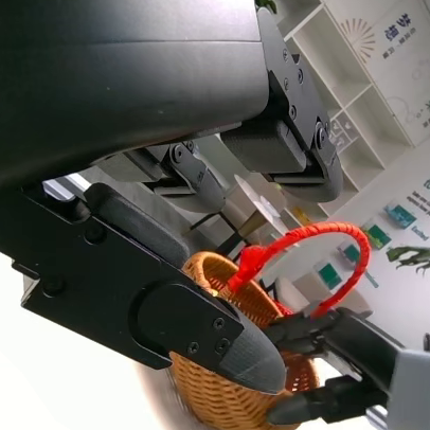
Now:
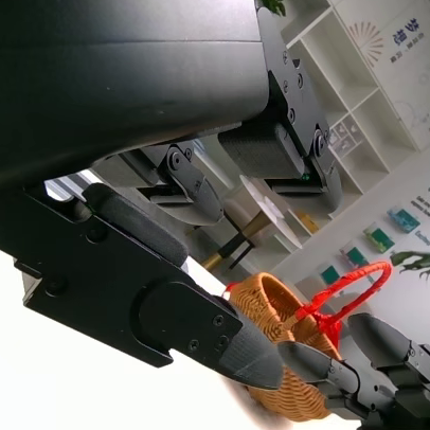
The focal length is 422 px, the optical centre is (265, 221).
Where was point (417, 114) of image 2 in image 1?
[411, 110]
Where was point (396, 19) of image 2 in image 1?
[387, 15]
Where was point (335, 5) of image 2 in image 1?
[326, 2]
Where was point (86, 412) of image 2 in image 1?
[66, 414]
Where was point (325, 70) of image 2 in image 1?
[318, 67]
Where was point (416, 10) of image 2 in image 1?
[407, 5]
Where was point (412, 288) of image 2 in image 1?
[409, 283]
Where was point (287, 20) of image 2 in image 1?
[279, 18]
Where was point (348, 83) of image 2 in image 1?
[342, 80]
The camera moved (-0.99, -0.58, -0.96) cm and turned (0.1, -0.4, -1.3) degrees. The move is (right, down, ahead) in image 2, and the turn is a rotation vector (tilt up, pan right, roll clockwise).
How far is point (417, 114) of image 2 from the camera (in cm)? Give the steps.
In image 1: (411, 110)
Lens distortion: small
Corrected for the turn = (411, 110) rotated by (-0.1, 0.4, 1.3) degrees = (417, 114)
Parallax in x = 417 - 417 = 0 px, too small to triangulate
Depth ≈ 406.2 cm
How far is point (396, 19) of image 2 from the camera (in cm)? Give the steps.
In image 1: (387, 15)
Lens distortion: small
Corrected for the turn = (387, 15) rotated by (-0.1, 0.4, 1.3) degrees = (395, 18)
Parallax in x = 395 - 396 = -1 px, too small to triangulate
Depth ≈ 362.2 cm
